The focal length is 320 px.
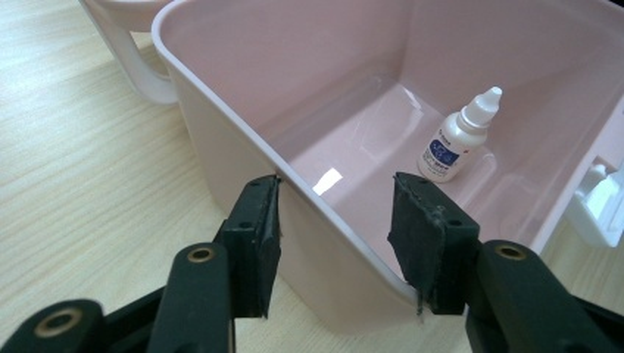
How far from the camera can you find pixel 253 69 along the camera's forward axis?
19.1cm

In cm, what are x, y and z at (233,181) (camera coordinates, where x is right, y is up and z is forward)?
(-3.9, -0.2, 15.7)

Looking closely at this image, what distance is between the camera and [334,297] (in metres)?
0.132

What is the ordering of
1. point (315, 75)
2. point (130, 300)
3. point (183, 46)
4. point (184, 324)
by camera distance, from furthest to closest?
point (315, 75) > point (130, 300) > point (183, 46) > point (184, 324)

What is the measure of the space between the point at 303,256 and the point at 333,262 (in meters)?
0.032

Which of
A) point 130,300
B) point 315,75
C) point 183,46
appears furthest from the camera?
point 315,75

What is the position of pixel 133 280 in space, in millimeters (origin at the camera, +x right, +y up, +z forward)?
(-107, -62, 190)

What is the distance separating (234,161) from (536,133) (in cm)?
22.4

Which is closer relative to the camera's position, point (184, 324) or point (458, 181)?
point (184, 324)

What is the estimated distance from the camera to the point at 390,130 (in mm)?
274

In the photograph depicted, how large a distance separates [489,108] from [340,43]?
0.113 m

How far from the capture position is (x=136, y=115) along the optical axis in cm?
25.3

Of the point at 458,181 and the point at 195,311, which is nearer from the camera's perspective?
the point at 195,311

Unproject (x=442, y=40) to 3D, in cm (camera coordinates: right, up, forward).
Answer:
(10.4, 11.0, 25.5)

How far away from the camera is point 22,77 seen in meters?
0.259

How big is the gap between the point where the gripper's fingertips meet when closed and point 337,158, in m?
0.140

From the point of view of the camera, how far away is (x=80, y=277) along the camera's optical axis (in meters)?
0.187

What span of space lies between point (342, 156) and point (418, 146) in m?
0.069

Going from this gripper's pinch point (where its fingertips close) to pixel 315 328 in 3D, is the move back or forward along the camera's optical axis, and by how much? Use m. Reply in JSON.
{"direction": "forward", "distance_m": 0.075}

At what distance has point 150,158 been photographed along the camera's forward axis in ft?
0.770

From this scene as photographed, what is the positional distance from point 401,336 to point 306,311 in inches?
2.33

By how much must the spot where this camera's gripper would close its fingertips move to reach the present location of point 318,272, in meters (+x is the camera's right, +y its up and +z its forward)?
(-0.007, -0.030, 0.010)

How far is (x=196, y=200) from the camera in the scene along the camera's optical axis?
22.2 centimetres

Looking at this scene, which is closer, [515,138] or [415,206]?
[415,206]

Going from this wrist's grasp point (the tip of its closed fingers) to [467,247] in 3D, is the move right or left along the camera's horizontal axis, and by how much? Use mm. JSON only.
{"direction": "right", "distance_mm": 24}

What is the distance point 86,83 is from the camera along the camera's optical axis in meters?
0.264

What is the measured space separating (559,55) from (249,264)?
240 mm
